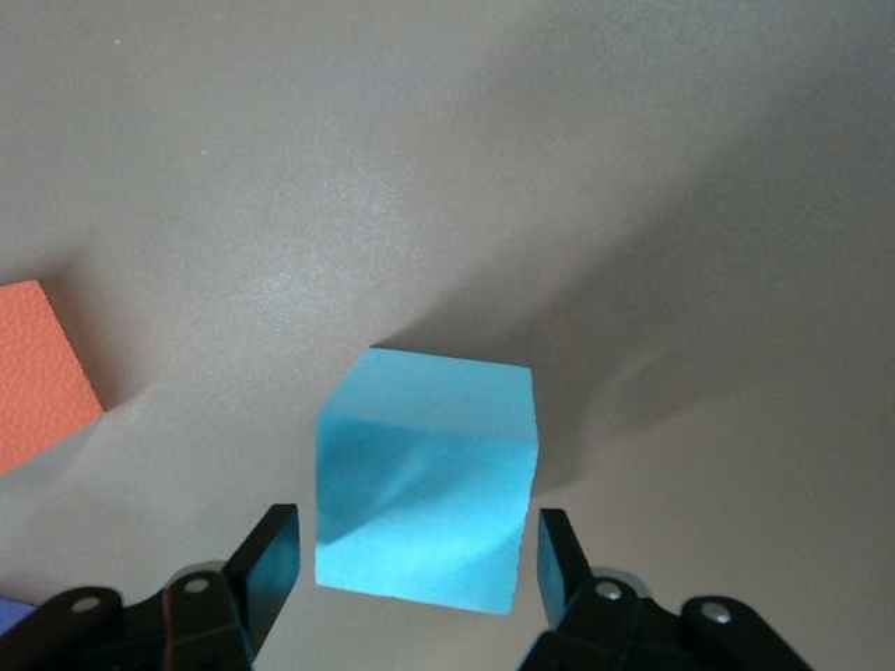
A tight bounding box around the orange block at [48, 399] must grow to also include the sky-blue block at [427, 439]. Which side edge has to be pushed outward, the right or left one?
(A) left
(B) right

(B)

If a marble started at the orange block at [48, 399] and rolled straight toward the right edge of the photo, would it cross the photo's centre line?
(A) yes
(B) no

(A)

